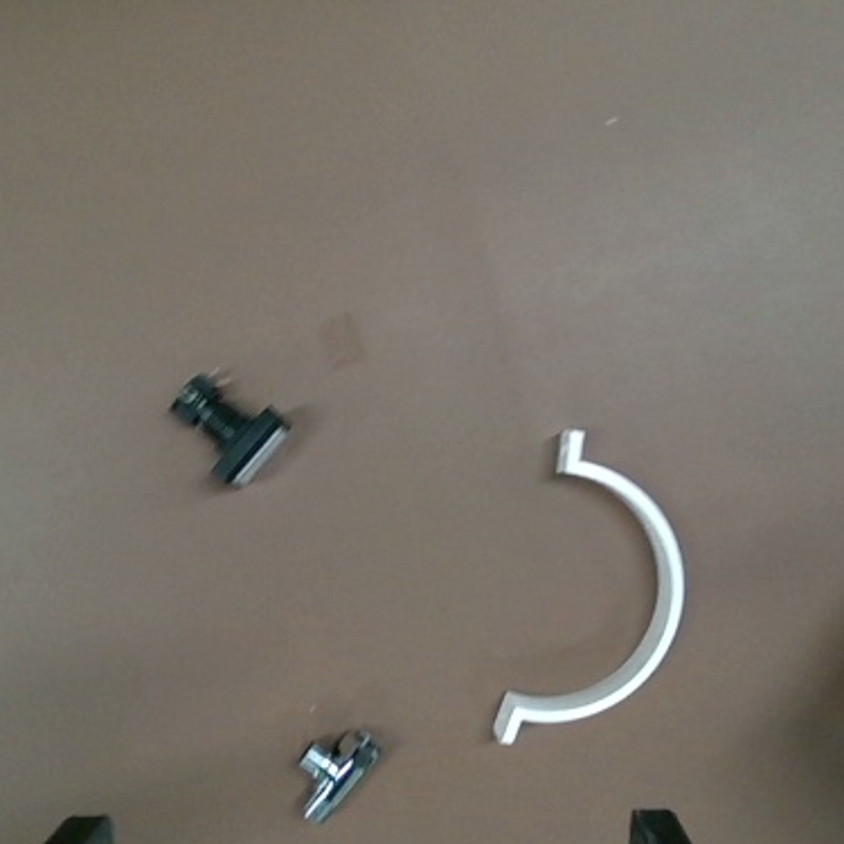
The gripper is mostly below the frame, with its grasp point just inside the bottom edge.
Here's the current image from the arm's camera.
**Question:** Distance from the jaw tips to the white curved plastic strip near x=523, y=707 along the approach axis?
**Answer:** 35.9 centimeters

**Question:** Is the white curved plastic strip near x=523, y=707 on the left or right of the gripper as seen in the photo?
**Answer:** right

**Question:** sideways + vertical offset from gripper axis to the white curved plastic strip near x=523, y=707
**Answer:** right 6.5 centimeters, down 9.4 centimeters

